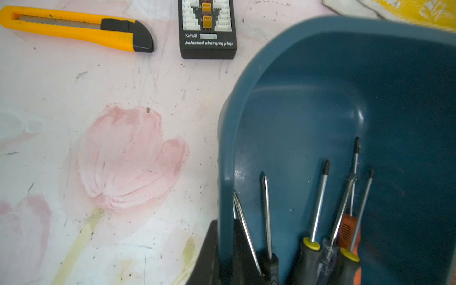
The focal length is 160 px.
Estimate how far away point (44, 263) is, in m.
0.15
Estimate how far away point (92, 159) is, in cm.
17.0
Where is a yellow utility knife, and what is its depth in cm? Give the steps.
Position in the image: (122, 34)
Edges: (75, 39), (80, 13)
Span in the image = √((80 - 75)² + (39 - 13)²) = 26 px
Physical span ≈ 2.9 cm
Distance from the camera = focal length × physical span / span in the image = 160 × 2.9 / 26 = 17.8 cm
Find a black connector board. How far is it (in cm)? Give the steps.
Position in the image: (206, 17)
Edges: (179, 29), (235, 29)
Span in the image = 235 - 179 = 56 px
Physical span ≈ 6.6 cm
Distance from the camera = focal length × physical span / span in the image = 160 × 6.6 / 56 = 18.9 cm
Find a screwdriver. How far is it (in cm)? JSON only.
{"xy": [309, 249], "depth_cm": 15.3}
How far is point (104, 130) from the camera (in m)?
0.17
